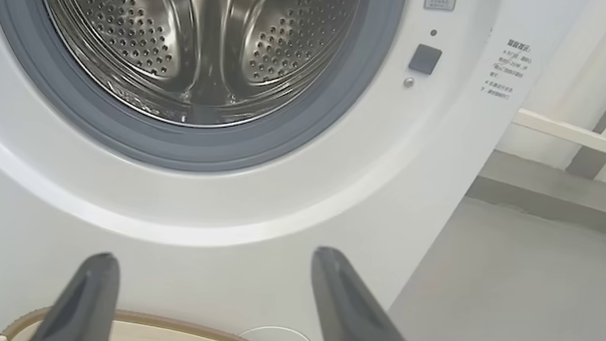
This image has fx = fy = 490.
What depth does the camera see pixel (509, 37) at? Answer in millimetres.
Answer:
405 mm
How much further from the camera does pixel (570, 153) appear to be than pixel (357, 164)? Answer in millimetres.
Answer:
1047 mm
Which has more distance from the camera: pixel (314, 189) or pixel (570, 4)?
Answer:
Pixel (314, 189)
